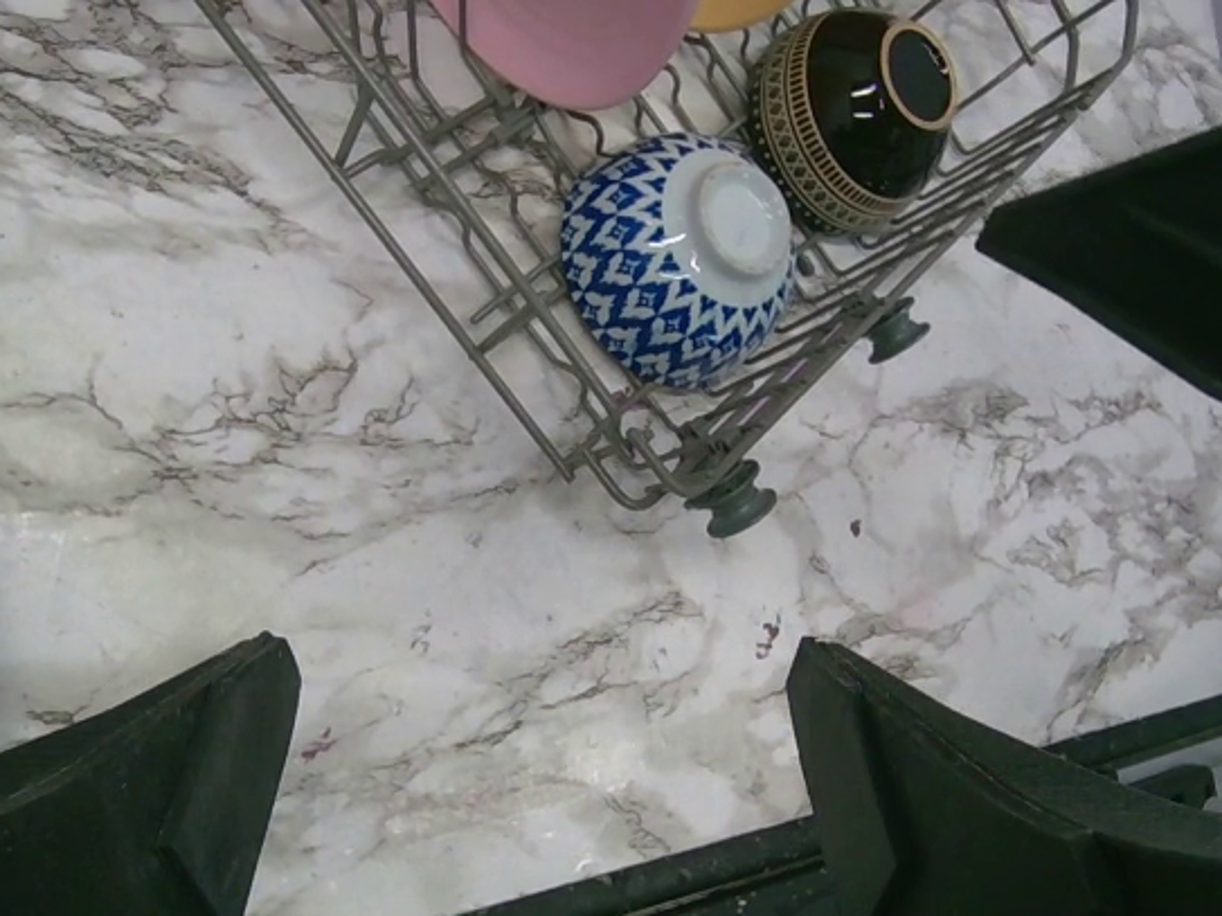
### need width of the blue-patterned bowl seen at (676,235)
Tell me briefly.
About 10.0 centimeters, judging by the image.

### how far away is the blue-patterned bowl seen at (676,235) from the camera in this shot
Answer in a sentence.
Its depth is about 36.2 centimeters.

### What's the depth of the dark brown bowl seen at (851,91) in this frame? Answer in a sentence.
The camera is 41.3 centimeters from the dark brown bowl seen at (851,91).

